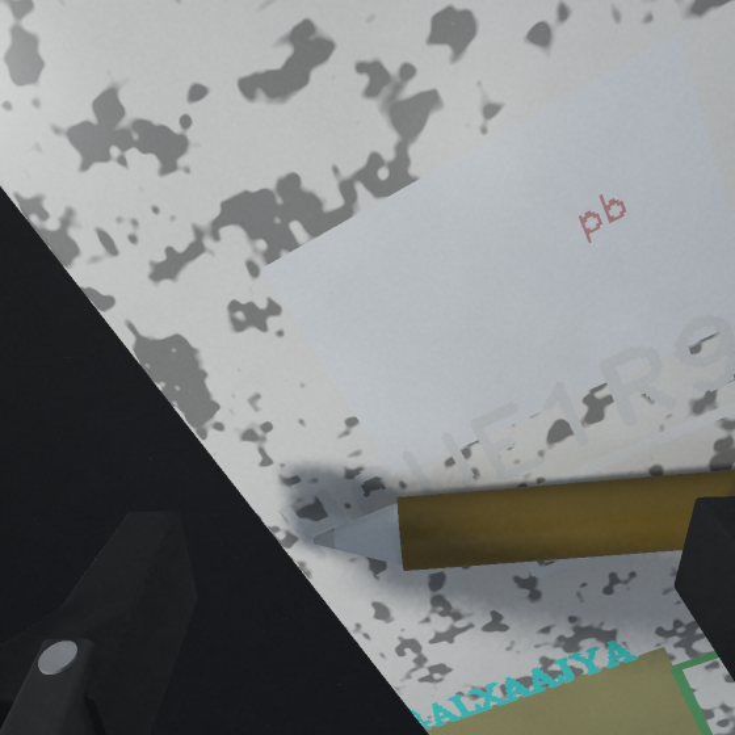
**Question:** The marker at (x=532, y=523) is less than 0.2 m from camera, true?
**Answer:** Yes.

**Question:** How far from the camera would you say the surface at (x=82, y=310) is?
**Answer:** 0.969 m.

**Question:** What's the distance to the surface at (x=211, y=610) from the camera position?
**Answer:** 1.252 m.

**Question:** Estimate depth: the surface at (x=442, y=176).
**Answer:** 0.103 m.

**Question:** Tell me the distance from the camera to the surface at (x=467, y=29).
**Answer:** 0.094 m.

**Question:** I'd like to know which is nearer the camera: the surface at (x=340, y=11) or the surface at (x=236, y=428).
**Answer:** The surface at (x=340, y=11).

**Question:** What's the range from the camera to the surface at (x=511, y=558)?
**Answer:** 0.119 m.

